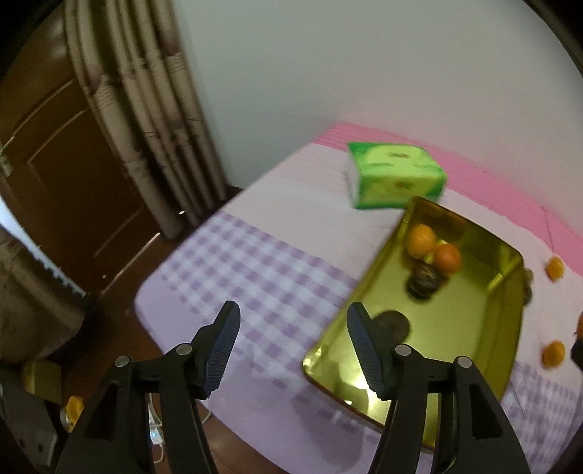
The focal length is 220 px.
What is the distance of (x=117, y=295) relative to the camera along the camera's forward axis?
2.978ft

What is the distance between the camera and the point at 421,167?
257 mm

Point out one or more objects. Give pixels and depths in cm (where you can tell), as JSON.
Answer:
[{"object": "gold tray", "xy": [506, 328]}, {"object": "checked cloth", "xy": [255, 261], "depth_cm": 27.2}]

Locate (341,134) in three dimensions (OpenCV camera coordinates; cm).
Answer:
(11.3, -26.3, 47.0)

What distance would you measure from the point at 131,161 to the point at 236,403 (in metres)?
0.915

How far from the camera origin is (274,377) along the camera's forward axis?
184 millimetres

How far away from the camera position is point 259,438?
0.148 meters

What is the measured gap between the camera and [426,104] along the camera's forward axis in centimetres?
34.5

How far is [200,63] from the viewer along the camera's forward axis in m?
0.602

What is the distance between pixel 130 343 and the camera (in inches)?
29.30

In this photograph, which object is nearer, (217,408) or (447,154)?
(217,408)

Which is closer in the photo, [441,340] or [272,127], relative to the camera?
[441,340]

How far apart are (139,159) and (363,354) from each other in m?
0.986

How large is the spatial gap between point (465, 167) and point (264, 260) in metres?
0.450

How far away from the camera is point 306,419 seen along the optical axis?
156mm

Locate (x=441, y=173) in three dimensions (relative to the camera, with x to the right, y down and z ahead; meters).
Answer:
(0.205, -0.102, 0.250)

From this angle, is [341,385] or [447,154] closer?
[341,385]

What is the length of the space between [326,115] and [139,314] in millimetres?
611
